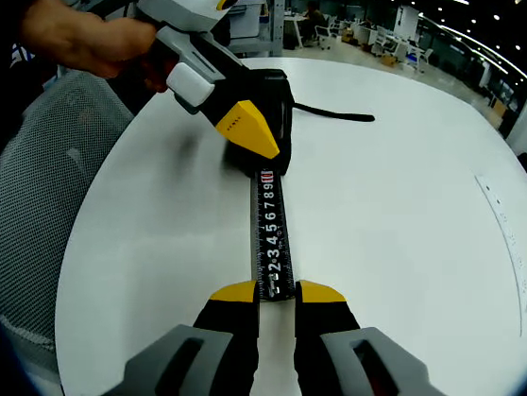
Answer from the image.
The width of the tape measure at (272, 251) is 23 millimeters.
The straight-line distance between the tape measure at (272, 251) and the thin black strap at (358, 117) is 237 millimeters.
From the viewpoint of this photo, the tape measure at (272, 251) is 125 millimeters away.
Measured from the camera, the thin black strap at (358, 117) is 270 millimeters away.
